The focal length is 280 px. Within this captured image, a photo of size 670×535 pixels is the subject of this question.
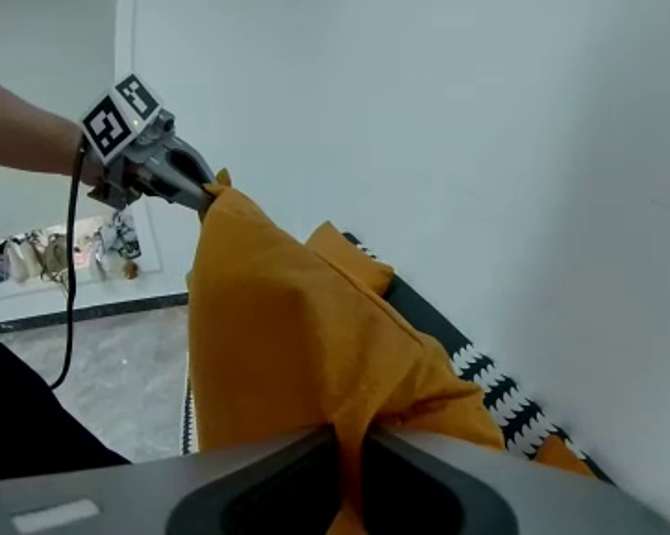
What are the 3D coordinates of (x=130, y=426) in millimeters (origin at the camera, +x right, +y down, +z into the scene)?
(-916, 678, 974)

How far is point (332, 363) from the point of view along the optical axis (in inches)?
4.35

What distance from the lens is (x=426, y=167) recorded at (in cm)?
64.0

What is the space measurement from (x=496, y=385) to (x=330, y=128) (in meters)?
1.143

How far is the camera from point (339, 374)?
10.8cm

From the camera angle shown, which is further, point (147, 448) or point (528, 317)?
point (147, 448)

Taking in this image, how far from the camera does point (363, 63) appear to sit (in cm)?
84.8

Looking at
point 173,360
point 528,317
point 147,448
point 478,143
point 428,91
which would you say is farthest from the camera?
point 173,360

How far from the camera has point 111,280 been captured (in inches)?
60.71

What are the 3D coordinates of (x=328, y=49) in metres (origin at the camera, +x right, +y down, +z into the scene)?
(-0.043, -0.979, 1.088)

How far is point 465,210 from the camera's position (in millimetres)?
543

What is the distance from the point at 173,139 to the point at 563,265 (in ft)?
1.924

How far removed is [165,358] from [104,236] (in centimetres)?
82.3

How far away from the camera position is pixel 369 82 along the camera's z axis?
833 mm

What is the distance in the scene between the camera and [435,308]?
2.144 ft

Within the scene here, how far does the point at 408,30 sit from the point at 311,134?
2.740 feet

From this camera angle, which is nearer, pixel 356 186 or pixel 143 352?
pixel 356 186

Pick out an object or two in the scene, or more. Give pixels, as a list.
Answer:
- cushion [285, 339]
